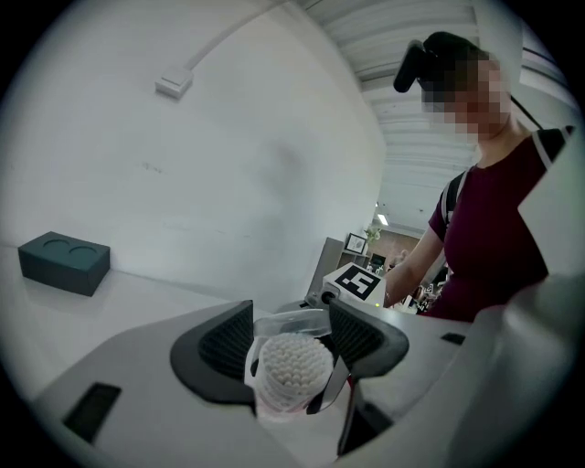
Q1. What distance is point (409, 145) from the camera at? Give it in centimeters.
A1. 138.1 centimeters

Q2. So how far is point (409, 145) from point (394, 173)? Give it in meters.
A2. 0.817 meters

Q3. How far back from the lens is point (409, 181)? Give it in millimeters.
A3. 2123 millimeters

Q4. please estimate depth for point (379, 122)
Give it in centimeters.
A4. 128.3 centimeters

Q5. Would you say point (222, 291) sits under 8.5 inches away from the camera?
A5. Nope

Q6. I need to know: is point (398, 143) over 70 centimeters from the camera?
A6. Yep

